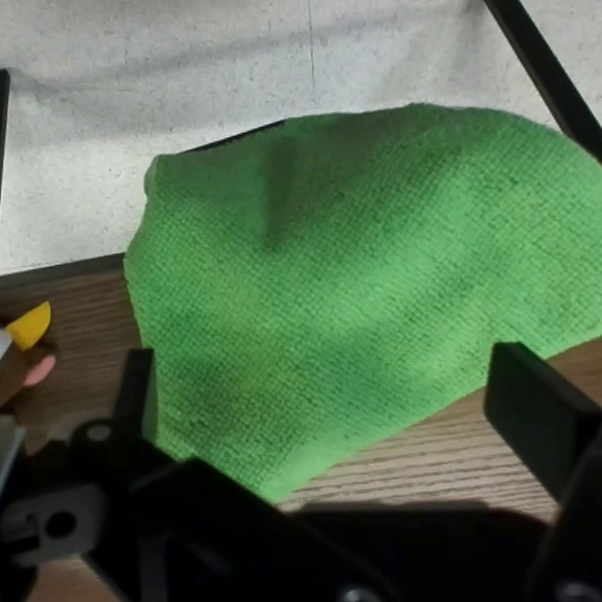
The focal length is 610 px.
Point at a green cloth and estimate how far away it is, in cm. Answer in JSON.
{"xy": [367, 243], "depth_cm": 17.8}
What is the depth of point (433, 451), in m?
0.233
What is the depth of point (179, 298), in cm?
19.8
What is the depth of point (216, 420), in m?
0.191
